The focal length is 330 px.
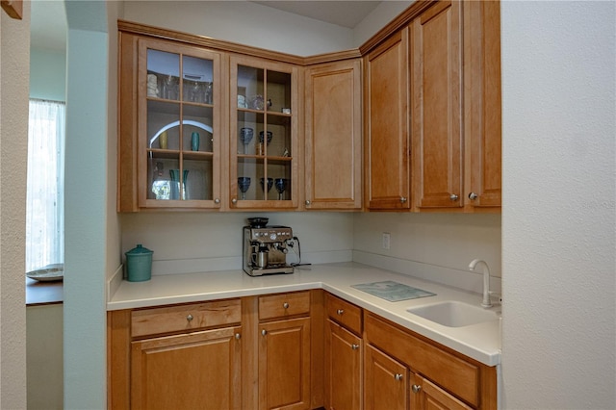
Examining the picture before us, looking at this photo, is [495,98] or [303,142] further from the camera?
[303,142]

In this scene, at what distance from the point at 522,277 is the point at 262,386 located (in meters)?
1.56

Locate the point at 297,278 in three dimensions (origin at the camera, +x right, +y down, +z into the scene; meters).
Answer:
(-0.07, 0.48, 2.17)

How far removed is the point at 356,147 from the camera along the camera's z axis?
225cm

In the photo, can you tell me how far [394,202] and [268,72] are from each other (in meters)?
1.22

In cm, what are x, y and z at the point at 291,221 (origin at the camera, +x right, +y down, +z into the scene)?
(-13, 13, 262)

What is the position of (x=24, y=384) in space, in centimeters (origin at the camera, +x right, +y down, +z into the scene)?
(-47, 30, 55)

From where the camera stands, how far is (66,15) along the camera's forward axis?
143 centimetres

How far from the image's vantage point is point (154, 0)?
221cm

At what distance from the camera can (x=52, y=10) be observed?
7.91 ft

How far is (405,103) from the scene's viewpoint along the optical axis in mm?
1821

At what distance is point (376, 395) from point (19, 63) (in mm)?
1740

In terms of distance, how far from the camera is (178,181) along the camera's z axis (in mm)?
2039

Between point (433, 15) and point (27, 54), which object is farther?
point (433, 15)

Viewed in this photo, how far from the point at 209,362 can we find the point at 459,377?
4.17 ft

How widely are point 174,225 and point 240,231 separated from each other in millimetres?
456

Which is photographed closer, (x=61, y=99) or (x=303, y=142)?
(x=303, y=142)

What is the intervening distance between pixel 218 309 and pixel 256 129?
1.18 metres

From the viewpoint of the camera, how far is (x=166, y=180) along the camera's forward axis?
201cm

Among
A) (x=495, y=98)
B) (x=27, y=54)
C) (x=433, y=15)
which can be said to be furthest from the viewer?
(x=433, y=15)

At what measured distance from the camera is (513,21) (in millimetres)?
980

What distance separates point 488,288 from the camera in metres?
1.54

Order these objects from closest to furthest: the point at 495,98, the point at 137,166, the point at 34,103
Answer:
the point at 495,98 → the point at 137,166 → the point at 34,103
